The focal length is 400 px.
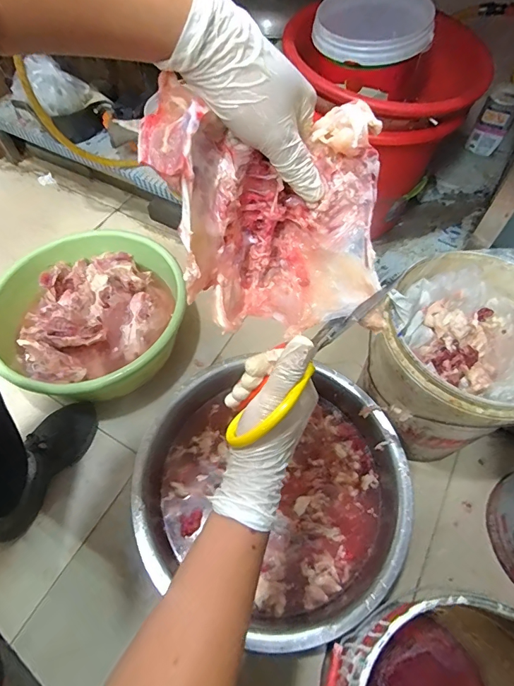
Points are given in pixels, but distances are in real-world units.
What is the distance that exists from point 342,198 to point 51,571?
33.52 inches

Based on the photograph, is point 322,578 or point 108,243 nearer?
point 322,578

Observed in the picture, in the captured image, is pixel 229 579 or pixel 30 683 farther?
pixel 30 683

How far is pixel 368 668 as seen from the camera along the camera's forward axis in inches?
17.60

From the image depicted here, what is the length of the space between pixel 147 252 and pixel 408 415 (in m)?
0.73

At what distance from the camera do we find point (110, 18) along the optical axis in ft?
0.69

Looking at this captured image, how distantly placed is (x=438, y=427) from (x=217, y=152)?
61.0 cm

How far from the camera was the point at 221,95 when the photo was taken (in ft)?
0.81

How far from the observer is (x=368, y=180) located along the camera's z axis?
0.31m

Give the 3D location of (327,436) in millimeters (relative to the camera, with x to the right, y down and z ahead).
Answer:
(144, 187, 825)

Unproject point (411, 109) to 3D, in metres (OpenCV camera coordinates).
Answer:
(0.262, -0.398, 0.658)

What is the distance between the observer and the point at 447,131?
0.72m

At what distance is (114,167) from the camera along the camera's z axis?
105.1 centimetres

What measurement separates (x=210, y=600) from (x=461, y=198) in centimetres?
113.9

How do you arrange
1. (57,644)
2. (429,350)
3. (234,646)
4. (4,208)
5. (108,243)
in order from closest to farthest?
(234,646)
(429,350)
(57,644)
(108,243)
(4,208)

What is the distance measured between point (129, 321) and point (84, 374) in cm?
15.7

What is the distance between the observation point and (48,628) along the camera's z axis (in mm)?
736

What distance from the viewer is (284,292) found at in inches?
13.82

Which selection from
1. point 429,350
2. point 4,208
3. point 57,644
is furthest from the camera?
point 4,208

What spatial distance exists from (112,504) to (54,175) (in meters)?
1.11

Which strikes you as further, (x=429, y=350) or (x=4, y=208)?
(x=4, y=208)

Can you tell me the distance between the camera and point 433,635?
68.4cm

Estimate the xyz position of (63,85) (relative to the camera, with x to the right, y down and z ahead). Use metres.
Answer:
(-0.505, -0.675, 0.992)
